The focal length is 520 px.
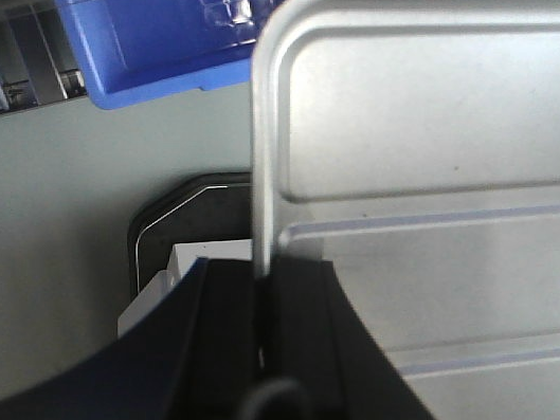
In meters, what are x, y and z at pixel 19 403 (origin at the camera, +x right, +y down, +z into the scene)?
(-0.031, 0.023, 0.062)

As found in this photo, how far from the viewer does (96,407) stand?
0.06m

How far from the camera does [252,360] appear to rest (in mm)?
86

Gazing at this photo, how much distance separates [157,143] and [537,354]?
0.80 meters

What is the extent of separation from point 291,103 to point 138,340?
0.06 meters

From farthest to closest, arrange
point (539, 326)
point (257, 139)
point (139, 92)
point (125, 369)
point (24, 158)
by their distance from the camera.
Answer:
point (24, 158) → point (139, 92) → point (539, 326) → point (257, 139) → point (125, 369)

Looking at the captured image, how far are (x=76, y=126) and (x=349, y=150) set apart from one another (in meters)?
0.84

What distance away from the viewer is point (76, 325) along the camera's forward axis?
1.03m

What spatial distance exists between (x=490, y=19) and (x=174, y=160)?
2.726ft

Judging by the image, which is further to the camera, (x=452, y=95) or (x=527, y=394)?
(x=527, y=394)

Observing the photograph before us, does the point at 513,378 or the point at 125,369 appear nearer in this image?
the point at 125,369

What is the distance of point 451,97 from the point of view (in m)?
0.13

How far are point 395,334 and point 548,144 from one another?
6.2 centimetres

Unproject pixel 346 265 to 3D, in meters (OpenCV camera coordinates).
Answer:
(0.017, 0.014, 0.133)

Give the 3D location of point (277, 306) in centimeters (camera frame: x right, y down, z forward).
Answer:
(0.0, 1.8, 9.8)

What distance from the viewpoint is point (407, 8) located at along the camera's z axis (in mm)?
114

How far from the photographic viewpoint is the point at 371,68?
0.394 feet

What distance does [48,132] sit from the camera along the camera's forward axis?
0.89m

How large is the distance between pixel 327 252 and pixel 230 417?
0.198 ft

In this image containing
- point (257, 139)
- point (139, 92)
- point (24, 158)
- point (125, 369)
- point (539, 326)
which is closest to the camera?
point (125, 369)

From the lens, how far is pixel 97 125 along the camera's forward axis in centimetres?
87.3

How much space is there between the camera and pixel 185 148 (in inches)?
35.89

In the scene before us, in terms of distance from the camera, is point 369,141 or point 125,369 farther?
point 369,141
